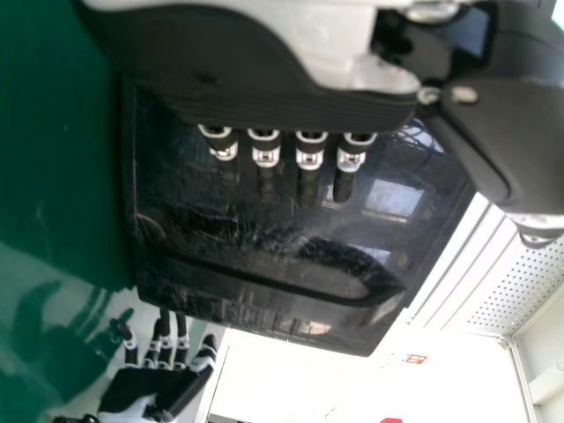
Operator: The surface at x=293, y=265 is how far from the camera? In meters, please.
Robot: Measured from the camera, the surface at x=293, y=265 is 0.253 m away.
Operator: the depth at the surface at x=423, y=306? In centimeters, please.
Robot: The camera sees the surface at x=423, y=306 at a depth of 71.3 cm.
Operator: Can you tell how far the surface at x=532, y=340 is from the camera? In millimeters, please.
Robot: The camera is separated from the surface at x=532, y=340 by 681 mm.
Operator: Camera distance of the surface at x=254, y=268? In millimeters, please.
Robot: In camera coordinates, the surface at x=254, y=268 has a depth of 258 mm.
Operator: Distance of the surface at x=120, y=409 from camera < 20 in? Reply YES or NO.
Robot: YES.
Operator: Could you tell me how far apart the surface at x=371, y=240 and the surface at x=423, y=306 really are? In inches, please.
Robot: From the surface at x=371, y=240 to the surface at x=423, y=306 it is 22.6 in.
